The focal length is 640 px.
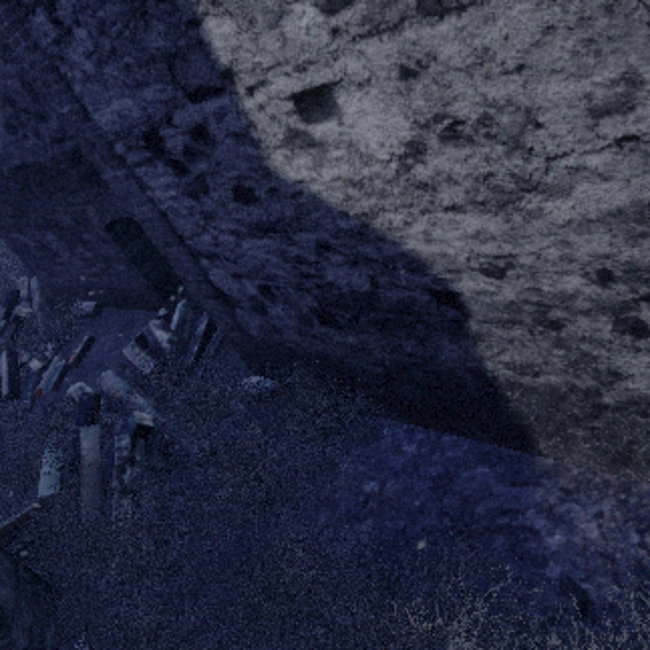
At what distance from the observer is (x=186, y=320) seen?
721 cm

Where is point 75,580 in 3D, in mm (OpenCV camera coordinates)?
(-1811, 1832, 4513)

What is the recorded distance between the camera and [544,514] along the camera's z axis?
144 inches

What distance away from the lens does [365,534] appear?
4078mm

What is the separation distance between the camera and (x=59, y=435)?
621cm

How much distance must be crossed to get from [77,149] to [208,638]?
461cm

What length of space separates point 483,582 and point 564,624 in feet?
1.41

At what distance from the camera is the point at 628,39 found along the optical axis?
195cm

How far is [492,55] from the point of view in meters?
2.20

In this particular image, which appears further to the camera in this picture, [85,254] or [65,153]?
[85,254]

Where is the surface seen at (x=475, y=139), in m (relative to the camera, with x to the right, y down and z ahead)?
(0.55, -0.70, 2.50)

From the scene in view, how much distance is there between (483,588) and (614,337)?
1.49 meters

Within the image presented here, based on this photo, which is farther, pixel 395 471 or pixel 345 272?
pixel 395 471

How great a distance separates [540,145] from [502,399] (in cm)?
171

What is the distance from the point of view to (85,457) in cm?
524

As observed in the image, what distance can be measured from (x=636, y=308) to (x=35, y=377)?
7.60m

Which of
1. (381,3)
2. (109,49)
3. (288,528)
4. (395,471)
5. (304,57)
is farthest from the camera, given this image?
(395,471)

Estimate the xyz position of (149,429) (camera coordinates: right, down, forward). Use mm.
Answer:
(-1500, 876, 5331)

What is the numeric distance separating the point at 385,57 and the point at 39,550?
4.40m

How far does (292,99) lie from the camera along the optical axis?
9.38 feet

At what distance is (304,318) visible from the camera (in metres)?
4.33

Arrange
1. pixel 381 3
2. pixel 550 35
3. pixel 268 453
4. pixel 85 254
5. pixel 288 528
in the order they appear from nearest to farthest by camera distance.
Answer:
pixel 550 35
pixel 381 3
pixel 288 528
pixel 268 453
pixel 85 254

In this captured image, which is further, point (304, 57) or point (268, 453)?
point (268, 453)
